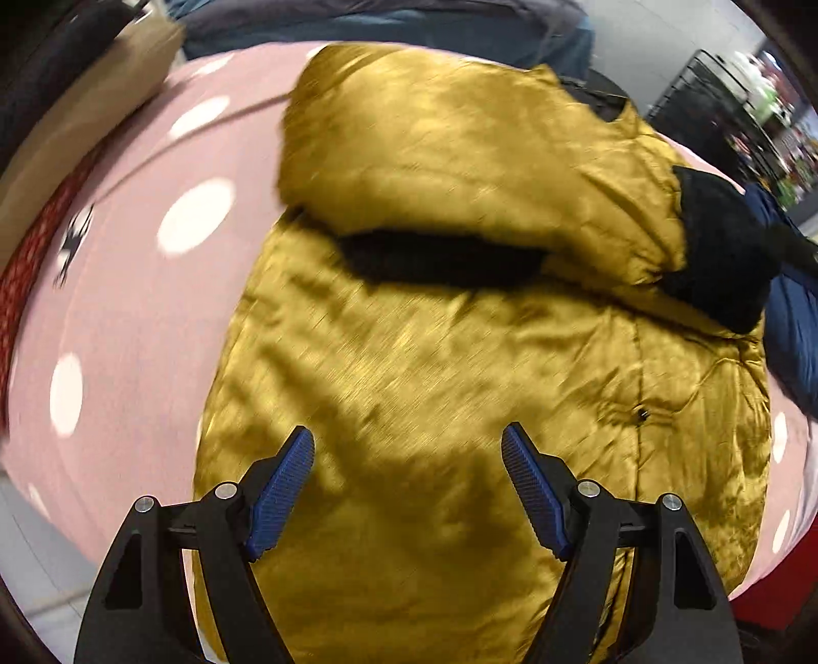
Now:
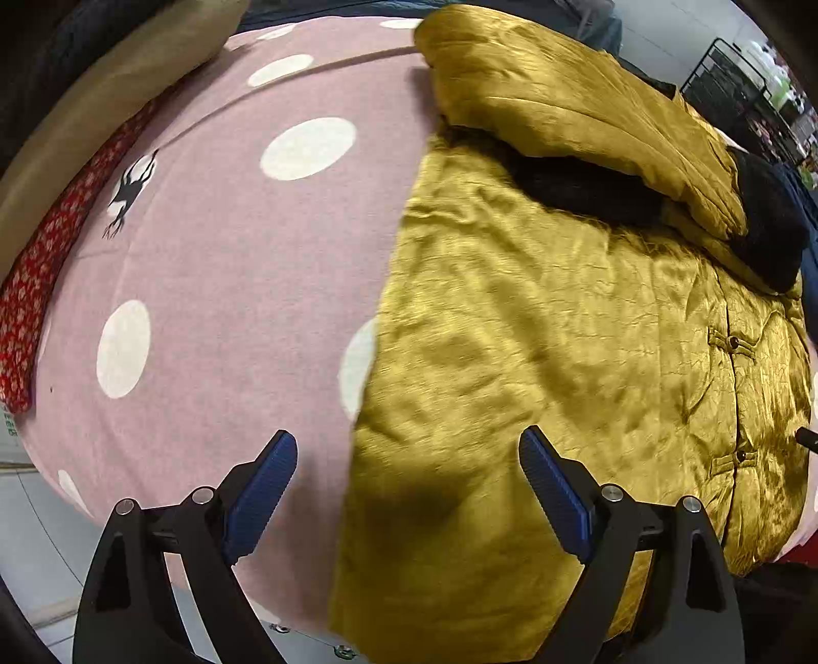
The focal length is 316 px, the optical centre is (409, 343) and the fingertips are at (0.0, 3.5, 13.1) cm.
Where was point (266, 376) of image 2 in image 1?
[150, 433]
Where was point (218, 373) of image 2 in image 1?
[123, 425]
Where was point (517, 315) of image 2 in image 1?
[316, 408]
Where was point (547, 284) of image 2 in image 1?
[353, 376]
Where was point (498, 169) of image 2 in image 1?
[323, 248]
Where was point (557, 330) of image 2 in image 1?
[358, 423]
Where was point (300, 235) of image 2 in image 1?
[177, 309]
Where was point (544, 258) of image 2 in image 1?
[353, 348]
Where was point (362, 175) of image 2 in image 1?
[229, 248]
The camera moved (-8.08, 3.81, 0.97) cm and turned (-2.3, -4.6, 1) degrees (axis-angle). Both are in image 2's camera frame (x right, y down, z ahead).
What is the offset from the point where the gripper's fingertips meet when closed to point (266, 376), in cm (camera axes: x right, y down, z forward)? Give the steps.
Match in image 1: (150, 433)
Lens distortion: too large to triangulate
Depth by eye ≈ 15.7 cm
Right of the camera ≈ -7.7 cm
Down from the camera ≈ 1.8 cm
Offset = (right, down, depth) - fingertips = (-7.7, 1.8, 15.7) - (0.0, 3.5, 13.1) = (-7.7, -1.7, 2.6) cm
Would closing now pinch that exact spot? no
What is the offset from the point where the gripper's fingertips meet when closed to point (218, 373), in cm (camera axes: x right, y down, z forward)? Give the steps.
Match in image 1: (123, 425)
Lens distortion: too large to triangulate
Depth by eye ≈ 15.7 cm
Right of the camera ≈ -11.0 cm
Down from the camera ≈ 1.7 cm
Offset = (right, down, depth) - fingertips = (-11.0, 1.7, 15.7) - (0.0, 3.5, 13.1) = (-11.0, -1.8, 2.6) cm
Would closing now pinch that exact spot? no
